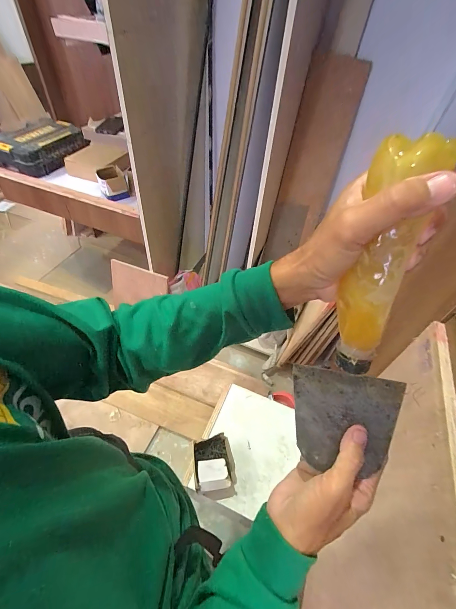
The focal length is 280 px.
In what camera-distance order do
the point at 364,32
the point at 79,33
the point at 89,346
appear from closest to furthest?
the point at 89,346, the point at 79,33, the point at 364,32

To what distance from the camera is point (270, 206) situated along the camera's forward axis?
5.112 feet

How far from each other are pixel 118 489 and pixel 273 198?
4.878 feet

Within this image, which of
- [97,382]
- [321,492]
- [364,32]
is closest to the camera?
[321,492]

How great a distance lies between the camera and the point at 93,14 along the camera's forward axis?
0.822 metres

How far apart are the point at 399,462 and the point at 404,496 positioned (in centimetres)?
5.1

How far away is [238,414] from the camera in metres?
0.953

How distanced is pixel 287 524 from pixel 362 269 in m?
0.229

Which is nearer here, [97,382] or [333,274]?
[333,274]

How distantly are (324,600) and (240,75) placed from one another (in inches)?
52.79

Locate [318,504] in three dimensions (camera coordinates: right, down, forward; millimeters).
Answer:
(78, 172, 240)

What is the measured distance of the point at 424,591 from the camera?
329mm

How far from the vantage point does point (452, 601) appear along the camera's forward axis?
0.290m

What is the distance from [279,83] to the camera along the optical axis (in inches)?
33.24

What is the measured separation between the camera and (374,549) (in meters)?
0.451

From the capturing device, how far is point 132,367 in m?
0.319

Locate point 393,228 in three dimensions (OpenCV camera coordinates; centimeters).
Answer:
(10.4, -4.7, 17.8)

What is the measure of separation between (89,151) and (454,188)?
1574mm

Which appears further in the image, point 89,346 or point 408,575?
point 408,575

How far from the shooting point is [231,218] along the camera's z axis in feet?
4.934

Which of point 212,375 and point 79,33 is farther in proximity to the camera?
point 212,375

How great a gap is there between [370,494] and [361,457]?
0.125 feet

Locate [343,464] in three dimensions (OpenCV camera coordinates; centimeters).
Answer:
(10.4, 14.4, 25.2)
